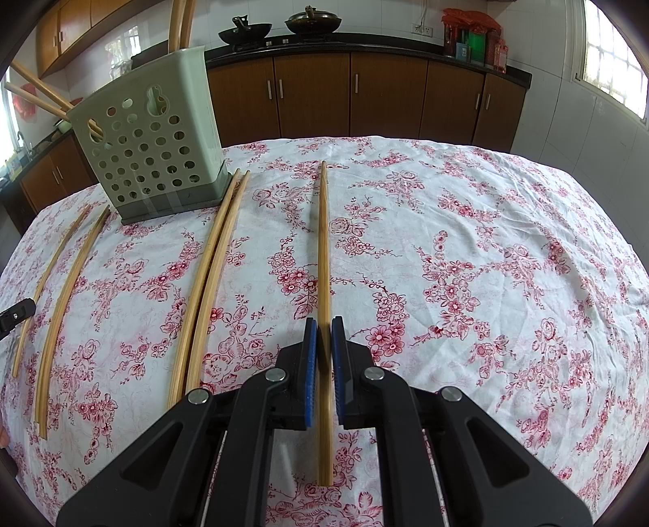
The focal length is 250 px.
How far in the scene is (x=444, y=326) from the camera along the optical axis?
0.129 metres

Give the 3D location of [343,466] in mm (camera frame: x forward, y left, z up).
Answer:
(85, -9, -91)

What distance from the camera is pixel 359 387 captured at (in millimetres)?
71

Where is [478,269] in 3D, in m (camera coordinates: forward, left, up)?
(0.156, -0.110, -0.005)

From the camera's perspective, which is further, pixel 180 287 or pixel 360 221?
pixel 360 221

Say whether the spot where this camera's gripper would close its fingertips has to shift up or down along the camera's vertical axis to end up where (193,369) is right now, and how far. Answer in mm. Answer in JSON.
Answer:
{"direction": "down", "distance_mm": 20}

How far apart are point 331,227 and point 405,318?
88 mm

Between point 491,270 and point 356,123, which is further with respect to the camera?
point 356,123

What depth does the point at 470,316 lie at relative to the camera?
0.432 ft

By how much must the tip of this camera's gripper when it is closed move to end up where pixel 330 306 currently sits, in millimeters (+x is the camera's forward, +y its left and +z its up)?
(11, -3, 12)

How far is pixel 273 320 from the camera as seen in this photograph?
136 millimetres

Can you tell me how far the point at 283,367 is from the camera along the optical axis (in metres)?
0.083

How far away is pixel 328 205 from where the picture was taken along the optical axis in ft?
0.668

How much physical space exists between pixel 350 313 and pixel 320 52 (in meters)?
1.287

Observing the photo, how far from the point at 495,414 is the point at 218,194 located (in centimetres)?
26.1

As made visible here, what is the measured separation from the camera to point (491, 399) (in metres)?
0.097

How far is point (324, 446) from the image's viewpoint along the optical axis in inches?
3.55

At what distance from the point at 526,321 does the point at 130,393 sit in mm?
255

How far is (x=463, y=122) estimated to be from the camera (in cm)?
114.9

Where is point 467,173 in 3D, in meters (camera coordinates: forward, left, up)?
(0.251, -0.171, 0.108)

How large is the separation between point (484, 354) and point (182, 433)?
145 mm

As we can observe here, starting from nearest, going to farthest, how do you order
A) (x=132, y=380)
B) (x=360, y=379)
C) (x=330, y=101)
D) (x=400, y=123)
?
1. (x=360, y=379)
2. (x=132, y=380)
3. (x=330, y=101)
4. (x=400, y=123)

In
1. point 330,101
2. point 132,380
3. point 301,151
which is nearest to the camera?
point 132,380

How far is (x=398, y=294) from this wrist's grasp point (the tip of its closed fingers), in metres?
0.050

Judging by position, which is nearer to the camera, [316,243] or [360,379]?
[360,379]

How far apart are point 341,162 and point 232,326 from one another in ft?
0.663

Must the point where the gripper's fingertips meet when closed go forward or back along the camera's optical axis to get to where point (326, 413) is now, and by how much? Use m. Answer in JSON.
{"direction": "back", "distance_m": 0.029}
